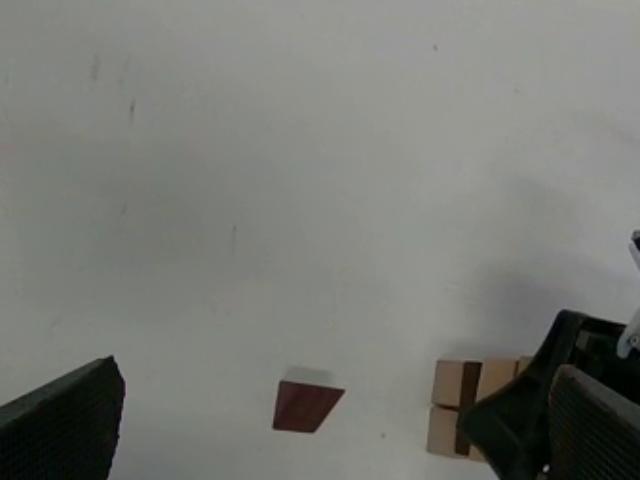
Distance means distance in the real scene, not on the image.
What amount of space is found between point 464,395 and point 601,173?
0.251m

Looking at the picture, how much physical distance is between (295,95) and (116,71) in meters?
0.109

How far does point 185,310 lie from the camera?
41.4 cm

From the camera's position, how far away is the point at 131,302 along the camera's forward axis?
399 millimetres

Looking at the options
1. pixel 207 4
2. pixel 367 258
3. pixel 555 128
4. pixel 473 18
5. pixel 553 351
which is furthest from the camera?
pixel 555 128

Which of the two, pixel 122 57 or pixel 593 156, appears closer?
pixel 122 57

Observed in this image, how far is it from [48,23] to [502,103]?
1.048 ft

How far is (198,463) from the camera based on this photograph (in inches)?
16.08

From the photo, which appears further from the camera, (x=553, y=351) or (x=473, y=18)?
(x=473, y=18)

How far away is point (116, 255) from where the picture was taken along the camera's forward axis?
39.8 centimetres

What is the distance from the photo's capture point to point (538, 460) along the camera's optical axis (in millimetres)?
382

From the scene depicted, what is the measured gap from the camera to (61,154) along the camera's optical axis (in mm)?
389

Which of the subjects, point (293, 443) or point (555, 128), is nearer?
point (293, 443)

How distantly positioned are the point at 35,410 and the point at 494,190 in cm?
46.8

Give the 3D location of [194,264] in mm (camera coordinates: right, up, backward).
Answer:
(-70, -14, -420)

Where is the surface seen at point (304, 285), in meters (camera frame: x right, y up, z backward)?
(-0.009, -0.028, -0.455)

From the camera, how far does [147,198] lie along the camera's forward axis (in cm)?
40.9

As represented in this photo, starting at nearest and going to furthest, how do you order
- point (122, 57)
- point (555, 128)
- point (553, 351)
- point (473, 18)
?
point (553, 351) < point (122, 57) < point (473, 18) < point (555, 128)

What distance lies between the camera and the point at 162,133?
1.370 feet

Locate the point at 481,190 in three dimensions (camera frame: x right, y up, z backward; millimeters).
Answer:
(117, 35, -537)

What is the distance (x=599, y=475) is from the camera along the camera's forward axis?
4.42 inches

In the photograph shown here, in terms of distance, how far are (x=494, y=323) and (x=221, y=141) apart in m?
0.238

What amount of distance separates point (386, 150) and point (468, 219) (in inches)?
3.21
